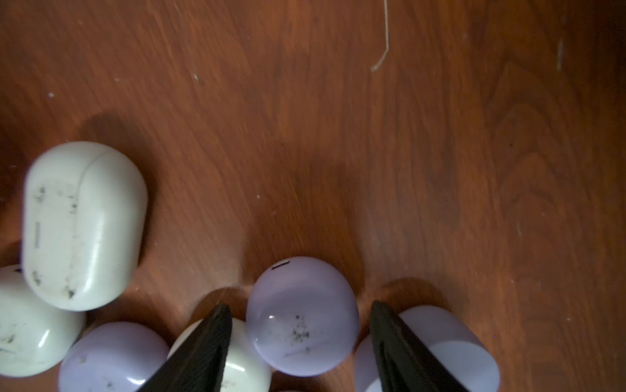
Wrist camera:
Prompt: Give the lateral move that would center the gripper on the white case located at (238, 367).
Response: Left 2.9 cm

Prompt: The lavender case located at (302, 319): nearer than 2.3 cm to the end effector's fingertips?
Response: Yes

